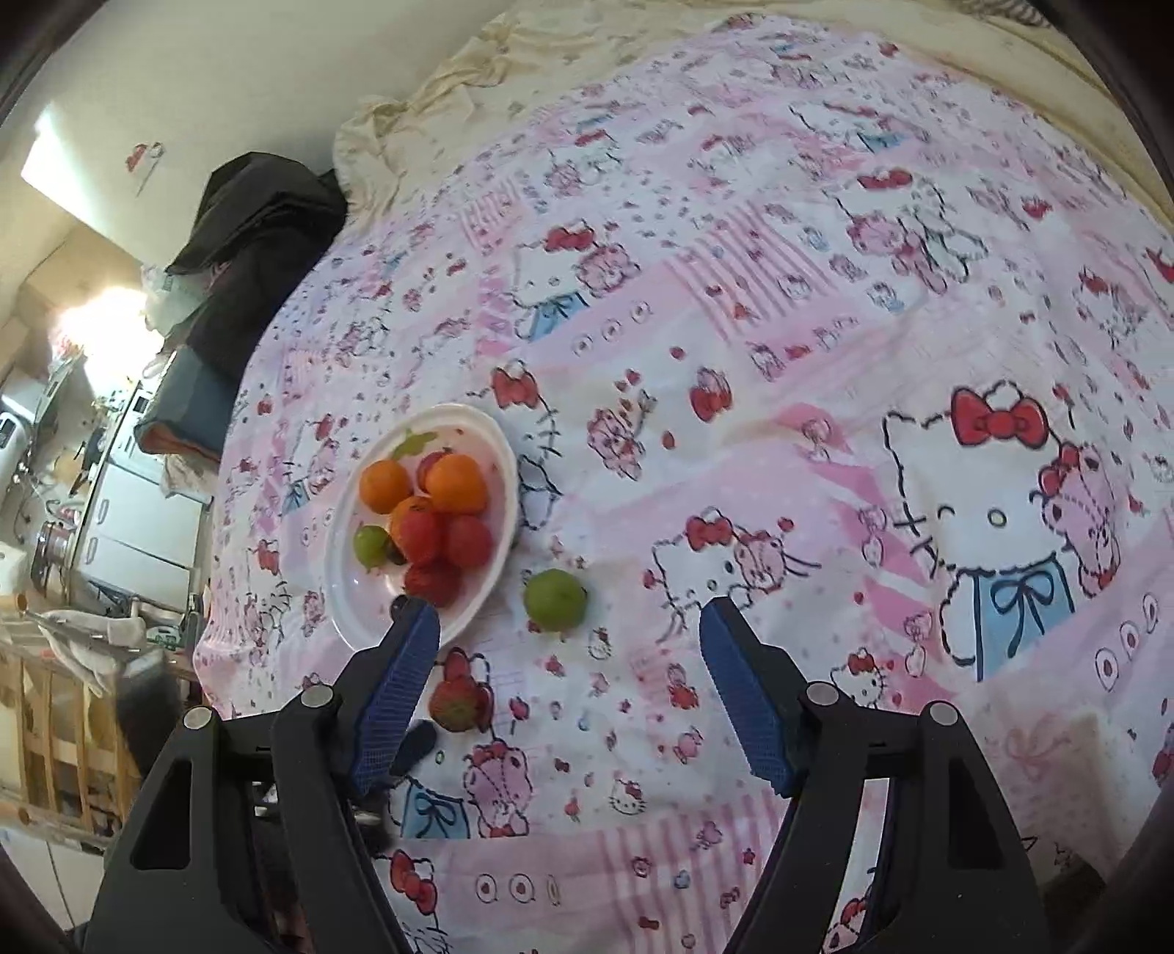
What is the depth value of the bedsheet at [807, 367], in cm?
That's 20.3 cm.
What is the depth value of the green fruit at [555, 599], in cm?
That's 22.6 cm.
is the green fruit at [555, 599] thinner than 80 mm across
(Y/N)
Y
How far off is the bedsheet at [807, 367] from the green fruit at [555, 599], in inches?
7.0 in or so.
